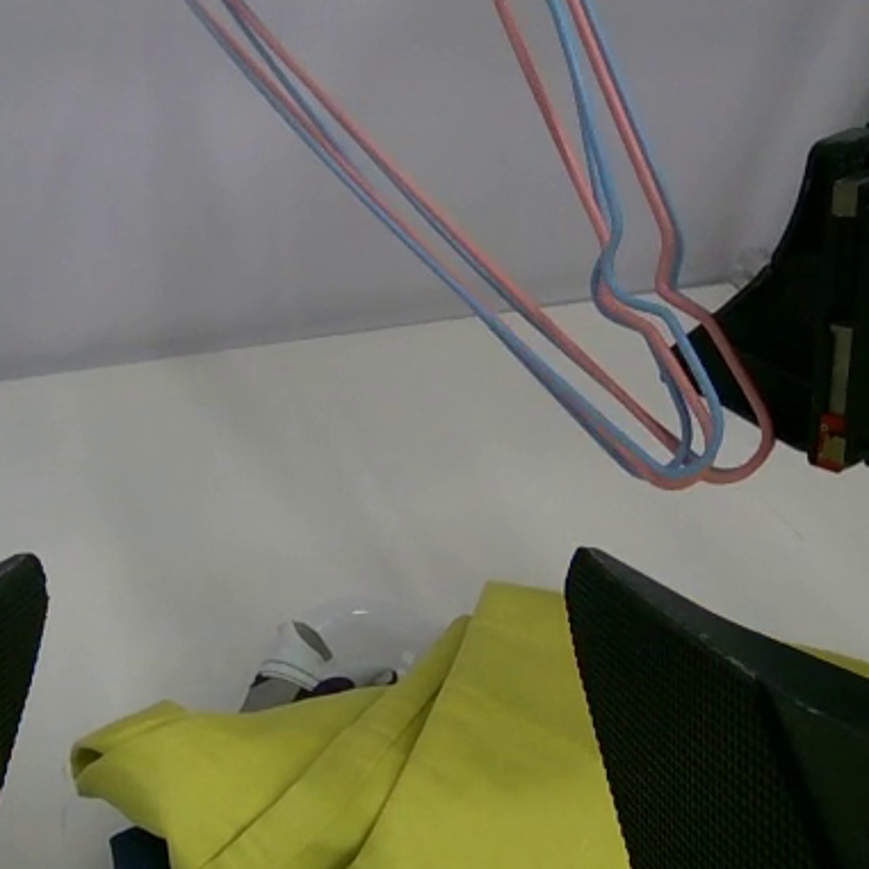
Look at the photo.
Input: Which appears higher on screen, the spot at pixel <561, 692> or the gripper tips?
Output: the gripper tips
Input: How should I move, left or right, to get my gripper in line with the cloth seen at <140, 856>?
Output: left
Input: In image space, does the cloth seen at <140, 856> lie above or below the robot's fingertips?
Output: below
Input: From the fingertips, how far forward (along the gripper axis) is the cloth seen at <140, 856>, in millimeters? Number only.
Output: 10
